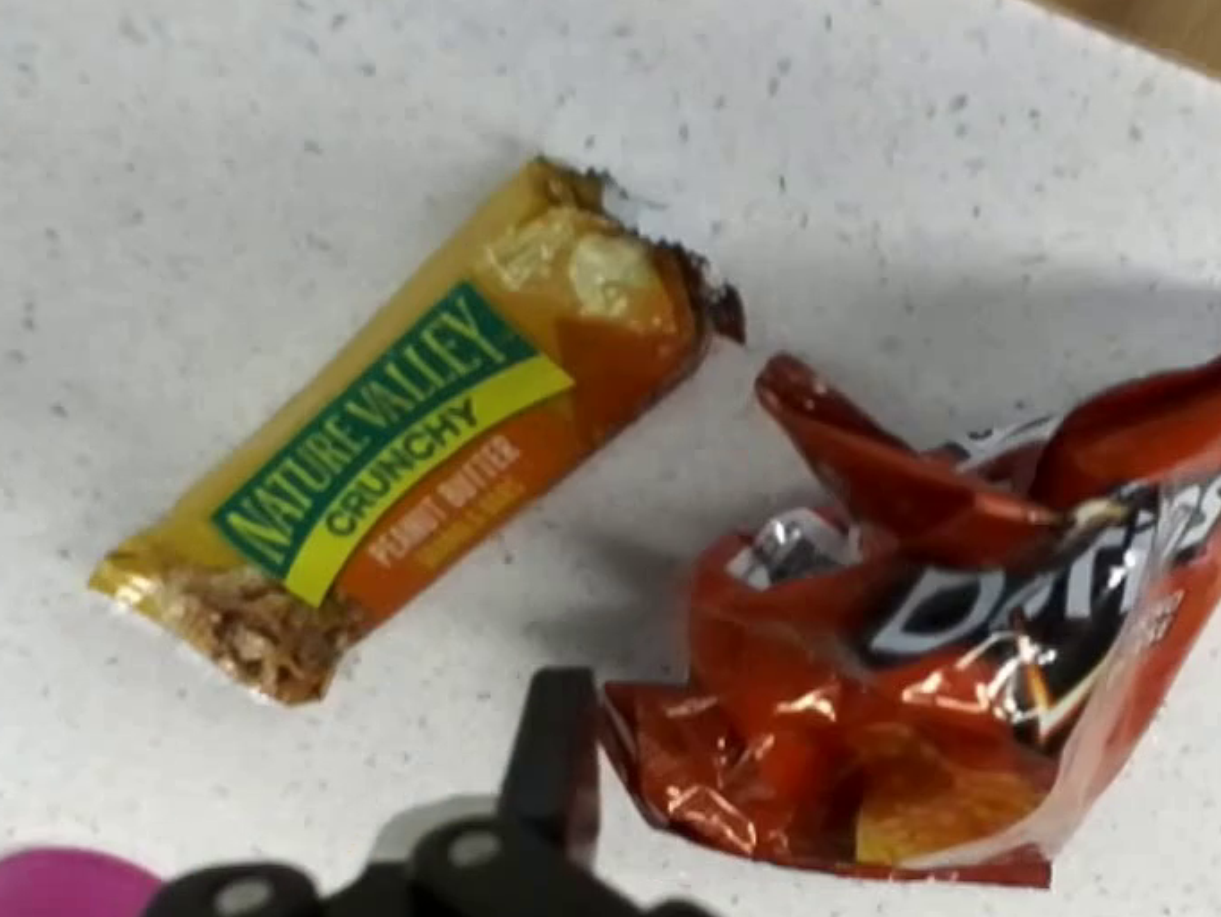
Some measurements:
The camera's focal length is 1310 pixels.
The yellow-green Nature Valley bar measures four centimetres across.
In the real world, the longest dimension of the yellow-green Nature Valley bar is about eleven centimetres.
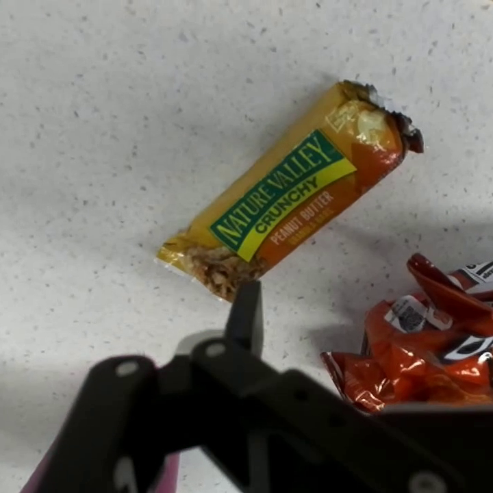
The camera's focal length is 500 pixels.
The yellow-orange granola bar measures four centimetres across.
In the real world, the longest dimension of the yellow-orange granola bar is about twelve centimetres.
